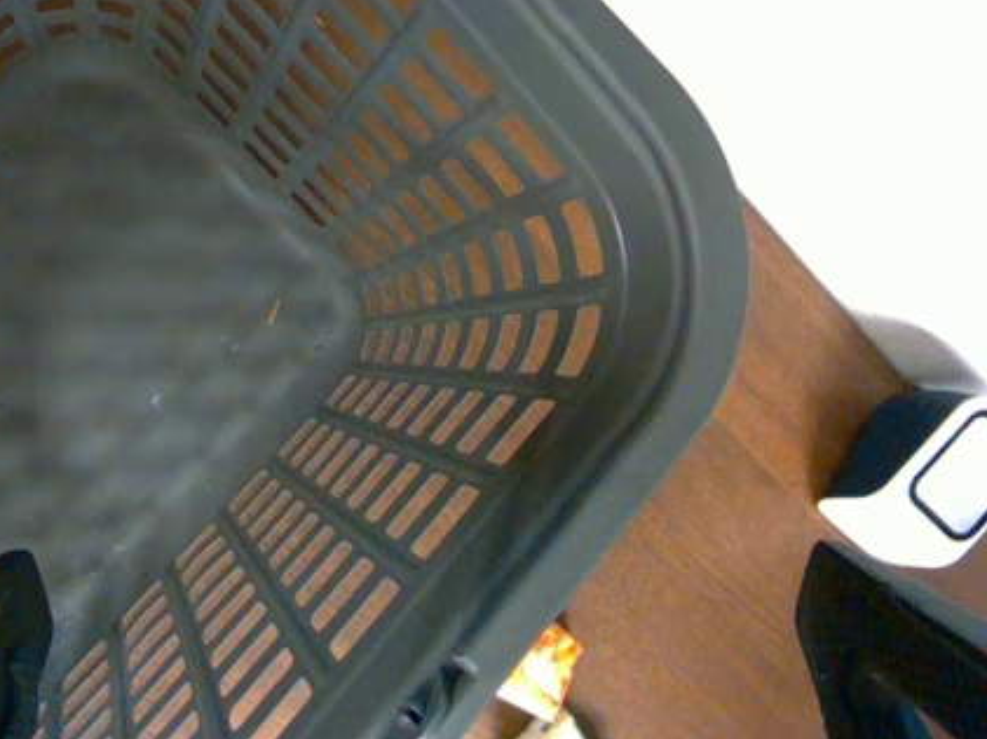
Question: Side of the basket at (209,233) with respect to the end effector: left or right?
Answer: Left.

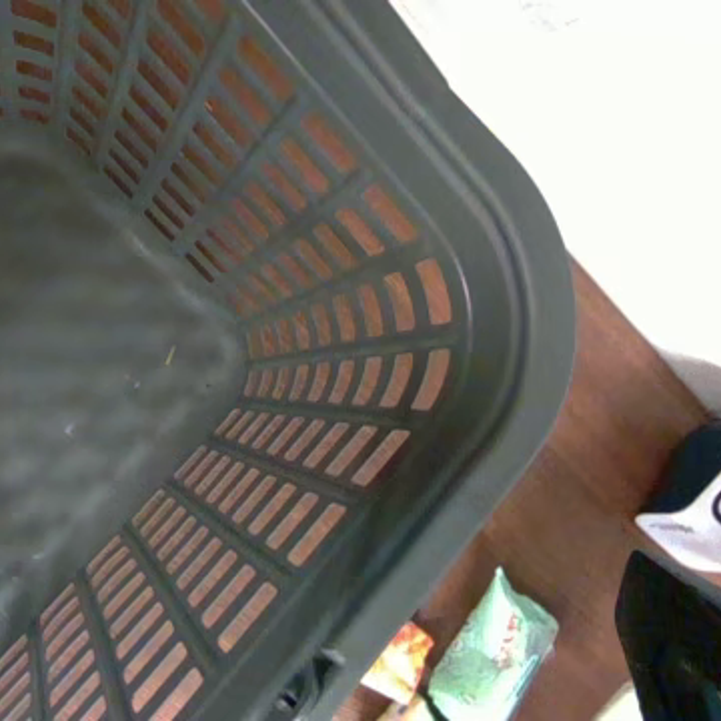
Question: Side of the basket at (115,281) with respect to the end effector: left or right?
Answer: Left.

